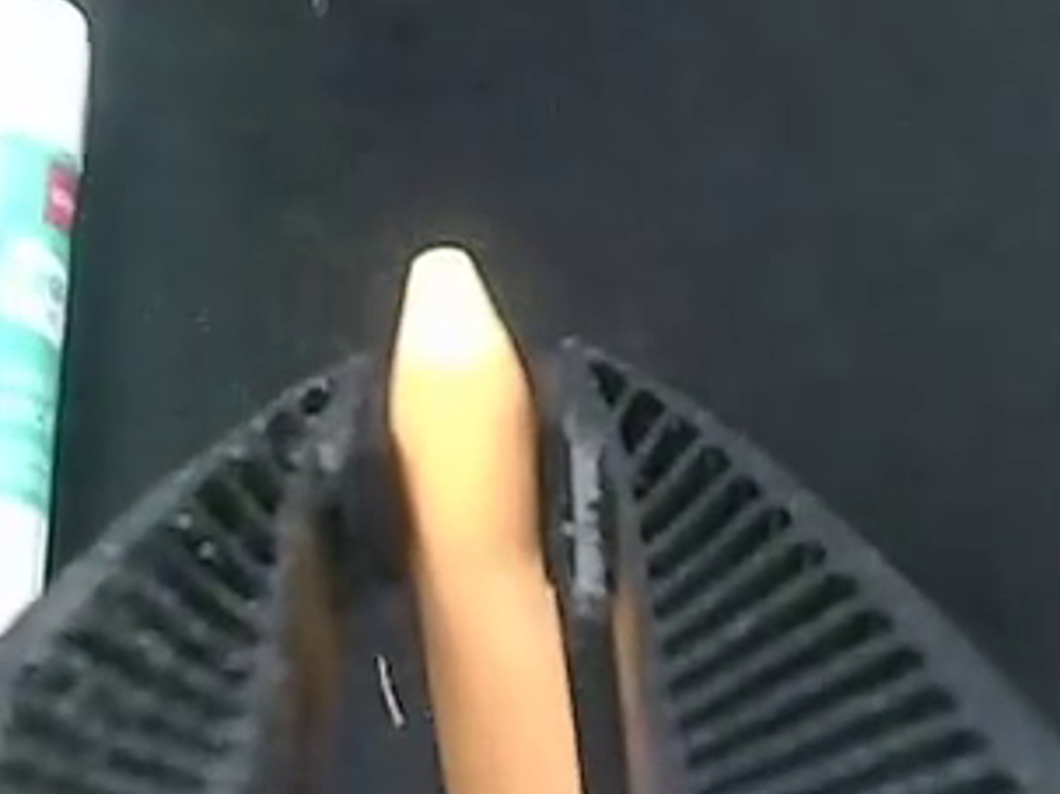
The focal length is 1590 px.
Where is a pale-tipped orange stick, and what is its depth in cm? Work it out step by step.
Pixel: (467, 435)
Edge pixels: (429, 659), (560, 639)
Apparent size = sqrt((560 - 429)^2 + (659 - 639)^2) = 133 px
True size ≈ 1.1 cm
Depth = focal length * true size / apparent size = 1590 * 1.1 / 133 = 13.2 cm
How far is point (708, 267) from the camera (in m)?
0.242
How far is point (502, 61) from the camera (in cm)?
24.7
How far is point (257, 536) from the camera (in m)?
0.111
